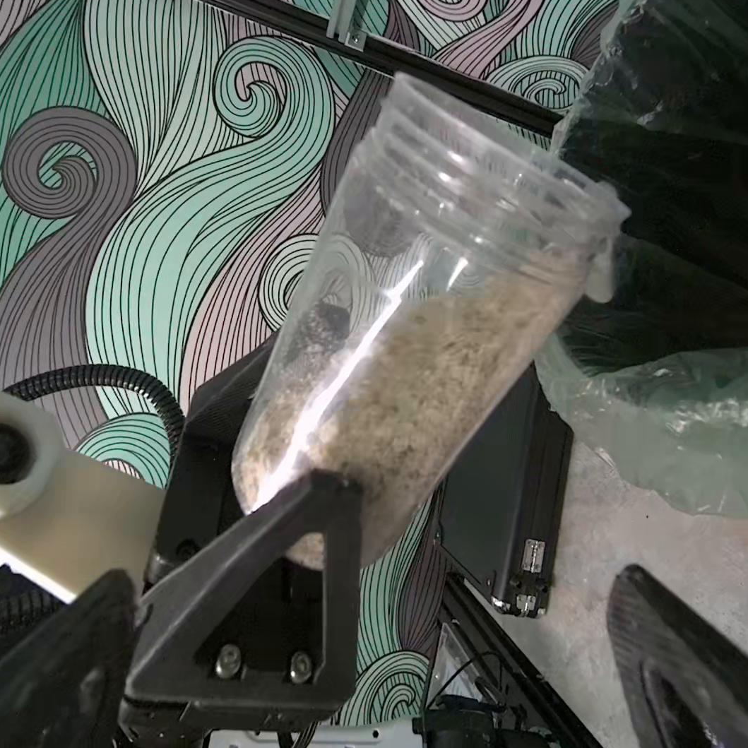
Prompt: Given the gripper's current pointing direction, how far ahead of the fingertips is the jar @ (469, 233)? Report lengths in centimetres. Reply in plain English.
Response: Depth-wise, along the approach, the jar @ (469, 233) lies in front of the fingers by 3.3 cm.

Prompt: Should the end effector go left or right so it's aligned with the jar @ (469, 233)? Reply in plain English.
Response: To reach the jar @ (469, 233), the hand has to go right.

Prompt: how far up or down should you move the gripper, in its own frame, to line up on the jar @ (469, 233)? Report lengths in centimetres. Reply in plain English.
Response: The TCP, moving up or down in the end effector's frame to center on the jar @ (469, 233), needs to go 5.9 cm up.

